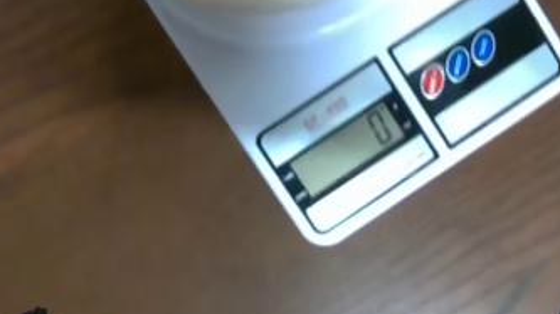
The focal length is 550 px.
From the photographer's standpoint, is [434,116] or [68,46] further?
[68,46]

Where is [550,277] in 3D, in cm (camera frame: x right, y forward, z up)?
(13.3, 26.0, -6.0)

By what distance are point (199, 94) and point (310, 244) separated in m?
0.092

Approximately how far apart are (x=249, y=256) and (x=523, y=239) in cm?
13.5

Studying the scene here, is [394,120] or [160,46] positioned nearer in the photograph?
[394,120]

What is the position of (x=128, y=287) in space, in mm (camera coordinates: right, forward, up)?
(-73, 270, -64)

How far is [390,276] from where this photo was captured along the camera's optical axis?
264 millimetres

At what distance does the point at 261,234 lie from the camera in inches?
10.56

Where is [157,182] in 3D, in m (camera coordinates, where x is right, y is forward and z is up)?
(-0.060, 0.272, -0.012)

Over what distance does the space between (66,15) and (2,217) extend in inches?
4.12

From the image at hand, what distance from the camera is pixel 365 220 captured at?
252mm

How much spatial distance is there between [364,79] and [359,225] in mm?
67

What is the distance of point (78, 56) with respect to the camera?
278 millimetres

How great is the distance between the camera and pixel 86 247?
273mm

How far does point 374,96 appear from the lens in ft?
0.818

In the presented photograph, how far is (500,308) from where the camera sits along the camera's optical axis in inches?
10.24

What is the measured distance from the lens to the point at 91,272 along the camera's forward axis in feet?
0.892

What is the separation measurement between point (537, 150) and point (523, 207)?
0.029 m

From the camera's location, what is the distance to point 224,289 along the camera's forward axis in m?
0.268

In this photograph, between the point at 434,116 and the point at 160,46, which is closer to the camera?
the point at 434,116

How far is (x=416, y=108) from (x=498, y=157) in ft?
0.171
